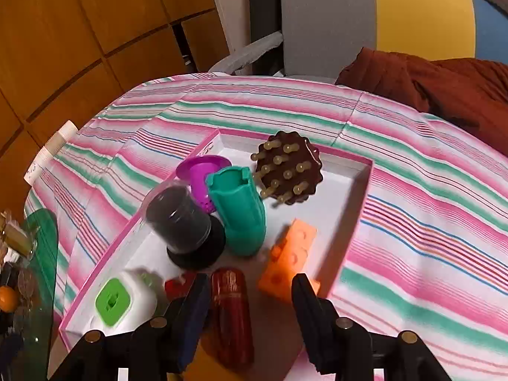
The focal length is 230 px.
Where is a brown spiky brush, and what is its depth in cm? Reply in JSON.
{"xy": [289, 172], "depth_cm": 17.5}
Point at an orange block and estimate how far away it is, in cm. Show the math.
Location: (293, 252)
Edge pixels: (270, 252), (304, 265)
Apparent size = sqrt((304 - 270)**2 + (265 - 252)**2) = 36 px
Real size ~ 2.6 cm
Distance = focal length * real size / apparent size = 230 * 2.6 / 36 = 16.6 cm
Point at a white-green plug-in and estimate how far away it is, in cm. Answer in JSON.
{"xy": [122, 300], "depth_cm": 14.3}
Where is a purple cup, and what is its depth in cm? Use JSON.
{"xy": [200, 174], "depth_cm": 20.8}
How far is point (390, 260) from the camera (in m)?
0.16
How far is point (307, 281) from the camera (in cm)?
10.4
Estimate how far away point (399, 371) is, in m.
0.05
